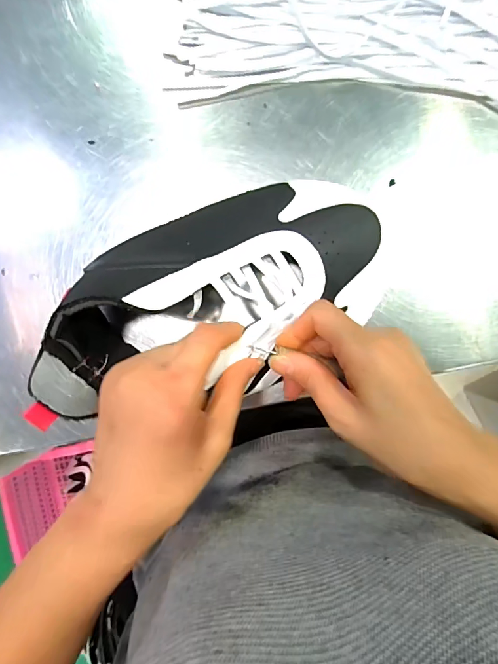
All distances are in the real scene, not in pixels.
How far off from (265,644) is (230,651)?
1.4cm

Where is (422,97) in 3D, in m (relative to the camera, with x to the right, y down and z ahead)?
(0.131, -0.177, 0.296)

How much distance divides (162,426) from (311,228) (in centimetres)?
16.6

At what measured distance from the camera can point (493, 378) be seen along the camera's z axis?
975 millimetres

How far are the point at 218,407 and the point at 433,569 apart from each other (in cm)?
12.6

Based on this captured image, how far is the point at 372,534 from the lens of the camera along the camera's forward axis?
202 millimetres

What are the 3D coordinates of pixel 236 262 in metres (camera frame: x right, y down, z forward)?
(-0.008, -0.045, 0.258)

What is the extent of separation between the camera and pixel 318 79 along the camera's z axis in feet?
0.975

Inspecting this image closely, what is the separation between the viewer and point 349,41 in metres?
0.285

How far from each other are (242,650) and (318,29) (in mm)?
367

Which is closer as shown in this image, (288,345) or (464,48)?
(288,345)

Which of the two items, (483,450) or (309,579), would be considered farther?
(483,450)

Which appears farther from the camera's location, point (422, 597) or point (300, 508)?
point (300, 508)

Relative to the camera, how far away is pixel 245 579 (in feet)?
0.620

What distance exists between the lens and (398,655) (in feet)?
0.479

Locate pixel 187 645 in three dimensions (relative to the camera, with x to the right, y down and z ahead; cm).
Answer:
(-2.5, 12.9, 16.1)

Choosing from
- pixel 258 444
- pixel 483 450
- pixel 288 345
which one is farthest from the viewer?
pixel 258 444

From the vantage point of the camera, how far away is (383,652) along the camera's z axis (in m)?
0.148

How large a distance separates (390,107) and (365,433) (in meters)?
0.247

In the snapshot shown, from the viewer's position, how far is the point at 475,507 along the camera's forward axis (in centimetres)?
20.5

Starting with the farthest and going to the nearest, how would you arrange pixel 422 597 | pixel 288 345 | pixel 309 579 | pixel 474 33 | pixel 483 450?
pixel 474 33 > pixel 288 345 > pixel 483 450 > pixel 309 579 > pixel 422 597

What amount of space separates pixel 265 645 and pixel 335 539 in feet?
0.220

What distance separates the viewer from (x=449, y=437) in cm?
20.2
